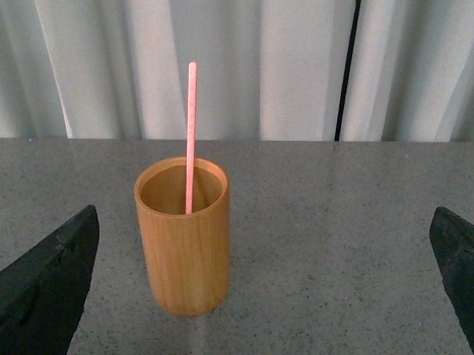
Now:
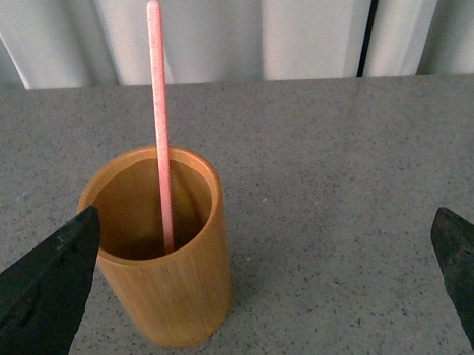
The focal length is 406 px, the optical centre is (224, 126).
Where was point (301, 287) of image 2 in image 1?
[283, 280]
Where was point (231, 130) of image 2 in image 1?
[233, 173]
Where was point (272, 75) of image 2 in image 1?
[266, 136]
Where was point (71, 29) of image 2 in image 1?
[112, 92]
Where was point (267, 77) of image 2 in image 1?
[262, 138]
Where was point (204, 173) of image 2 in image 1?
[217, 174]
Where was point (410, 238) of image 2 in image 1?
[367, 251]
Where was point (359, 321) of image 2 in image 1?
[326, 303]
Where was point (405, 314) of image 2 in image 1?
[361, 300]
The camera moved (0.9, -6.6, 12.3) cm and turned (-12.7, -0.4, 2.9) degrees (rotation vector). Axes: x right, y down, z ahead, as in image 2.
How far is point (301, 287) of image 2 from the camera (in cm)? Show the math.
Match in image 1: (283, 280)
Lens distortion: small
Corrected for the turn = (283, 280) rotated by (12.7, 0.4, -2.9) degrees = (288, 181)
Disparity in y = 181 − 287 = -106 px
Pixels from centre = 181 − 126 = 55 px
Depth = (focal length × move down − pixels from centre × move ahead) ÷ disparity = (406 × (-6.6) − 55 × 12.3) ÷ (-106) = (-2679.6 − 676.5) ÷ (-106) = -3356.1 ÷ (-106) = 31.7 cm
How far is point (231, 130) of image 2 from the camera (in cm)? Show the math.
Match in image 1: (233, 173)
Lens distortion: small
Corrected for the turn = (233, 173) rotated by (12.7, 0.4, -2.9) degrees = (236, 82)
Disparity in y = 82 − 130 = -48 px
Pixels from centre = 82 − 126 = -44 px
Depth = (focal length × move down − pixels from centre × move ahead) ÷ disparity = (406 × (-6.6) − (-44) × 12.3) ÷ (-48) = (-2679.6 − (-541.2)) ÷ (-48) = -2138.4 ÷ (-48) = 44.6 cm
